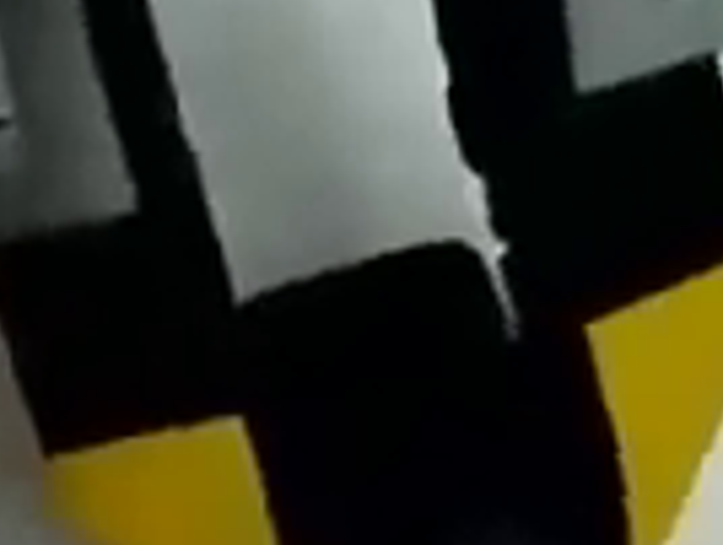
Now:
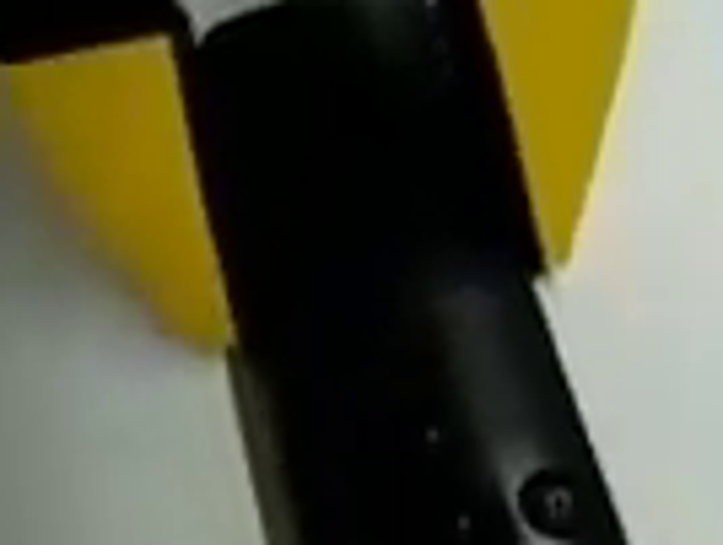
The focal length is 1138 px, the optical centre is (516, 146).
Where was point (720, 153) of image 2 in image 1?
out of view
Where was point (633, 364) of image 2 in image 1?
out of view
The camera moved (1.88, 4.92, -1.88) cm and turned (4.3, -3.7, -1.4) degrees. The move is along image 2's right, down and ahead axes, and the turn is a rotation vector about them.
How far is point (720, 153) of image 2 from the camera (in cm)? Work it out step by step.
Same point in image 1: out of view, so can't triangulate
Depth ≈ 17.1 cm
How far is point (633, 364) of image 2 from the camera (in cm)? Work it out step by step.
Same point in image 1: out of view, so can't triangulate
Depth ≈ 15.2 cm
